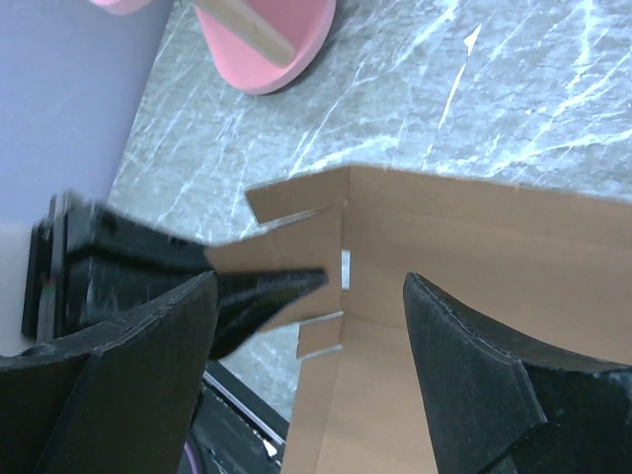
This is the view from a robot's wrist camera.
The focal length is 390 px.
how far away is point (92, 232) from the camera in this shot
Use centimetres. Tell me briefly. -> Roughly 14.9 cm from the viewpoint.
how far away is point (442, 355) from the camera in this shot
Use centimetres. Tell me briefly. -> Roughly 10.1 cm from the viewpoint.
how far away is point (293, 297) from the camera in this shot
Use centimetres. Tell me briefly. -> Roughly 21.3 cm from the viewpoint.
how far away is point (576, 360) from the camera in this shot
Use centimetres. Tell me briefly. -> Roughly 6.8 cm from the viewpoint.
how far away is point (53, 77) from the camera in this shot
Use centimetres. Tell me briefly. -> Roughly 56.5 cm from the viewpoint.
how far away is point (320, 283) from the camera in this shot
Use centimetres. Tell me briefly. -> Roughly 21.6 cm from the viewpoint.
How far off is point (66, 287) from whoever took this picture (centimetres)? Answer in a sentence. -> The depth is 14.2 cm.
